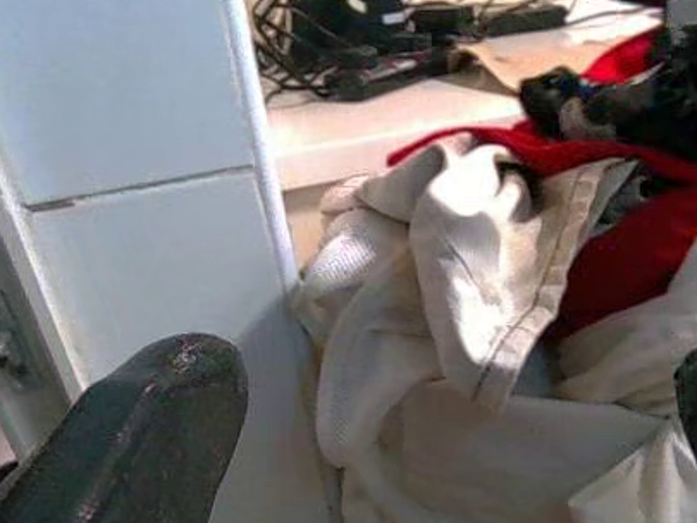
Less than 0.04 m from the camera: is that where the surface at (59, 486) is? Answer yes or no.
no
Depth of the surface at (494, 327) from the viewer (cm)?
About 29.6 cm from the camera.
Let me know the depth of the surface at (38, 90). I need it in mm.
Close to 334 mm.
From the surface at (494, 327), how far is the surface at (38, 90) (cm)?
Around 23.3 cm, point to point.
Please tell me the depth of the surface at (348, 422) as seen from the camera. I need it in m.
The depth is 0.373 m.
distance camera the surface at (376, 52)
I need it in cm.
Roughly 81.2 cm from the viewpoint.
